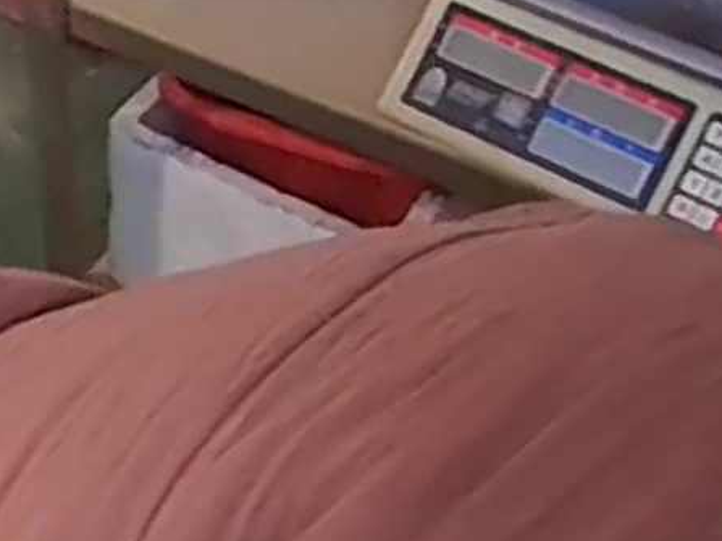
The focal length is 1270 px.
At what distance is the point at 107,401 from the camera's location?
221 millimetres

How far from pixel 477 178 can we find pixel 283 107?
0.154m

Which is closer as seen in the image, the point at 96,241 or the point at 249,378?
the point at 249,378

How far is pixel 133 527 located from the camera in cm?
19.1

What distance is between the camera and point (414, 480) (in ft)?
0.584

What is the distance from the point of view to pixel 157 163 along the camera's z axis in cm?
106.6

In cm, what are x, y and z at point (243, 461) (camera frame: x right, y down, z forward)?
(-1.7, 2.8, 18.9)

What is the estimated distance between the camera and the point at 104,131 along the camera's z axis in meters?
1.082

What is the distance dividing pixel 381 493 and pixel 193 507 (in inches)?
1.19

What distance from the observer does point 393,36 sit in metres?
0.870

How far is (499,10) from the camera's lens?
0.842 m

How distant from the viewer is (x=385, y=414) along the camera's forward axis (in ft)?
0.607

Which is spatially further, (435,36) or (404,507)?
(435,36)

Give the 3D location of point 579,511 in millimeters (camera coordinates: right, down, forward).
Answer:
(29, 32, 176)

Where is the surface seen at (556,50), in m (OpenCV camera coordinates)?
(0.127, -0.143, 0.833)

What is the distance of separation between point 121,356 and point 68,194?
36.66 inches

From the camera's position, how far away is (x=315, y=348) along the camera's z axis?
0.656 feet

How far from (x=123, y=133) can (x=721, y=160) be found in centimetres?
50.4

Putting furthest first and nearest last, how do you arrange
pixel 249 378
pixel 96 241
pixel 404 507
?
pixel 96 241, pixel 249 378, pixel 404 507

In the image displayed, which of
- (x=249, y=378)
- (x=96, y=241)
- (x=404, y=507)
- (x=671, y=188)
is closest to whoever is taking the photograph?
(x=404, y=507)

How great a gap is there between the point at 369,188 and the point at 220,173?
0.410 ft

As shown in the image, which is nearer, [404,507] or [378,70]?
[404,507]
